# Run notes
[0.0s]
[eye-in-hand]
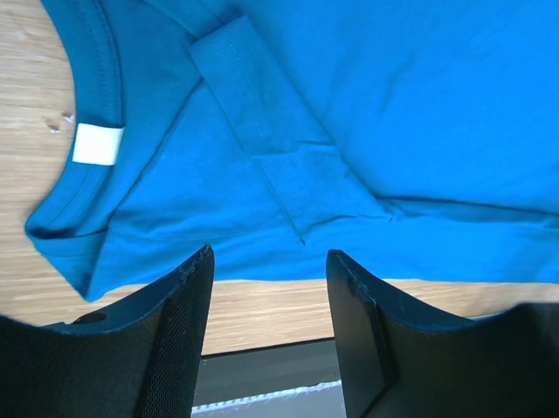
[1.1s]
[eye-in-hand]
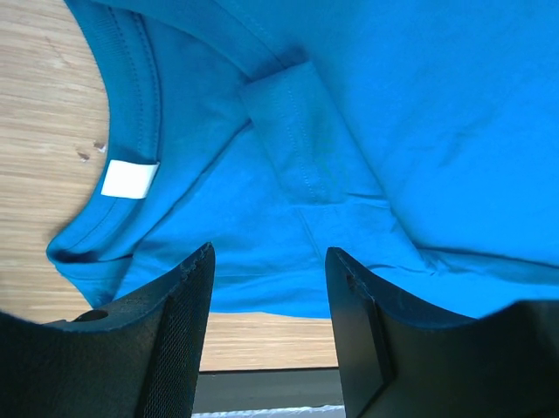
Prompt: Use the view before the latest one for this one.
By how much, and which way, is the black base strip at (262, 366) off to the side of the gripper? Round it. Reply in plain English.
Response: Roughly 2 cm to the left for the black base strip at (262, 366).

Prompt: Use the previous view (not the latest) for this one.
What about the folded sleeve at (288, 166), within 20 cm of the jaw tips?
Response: Yes

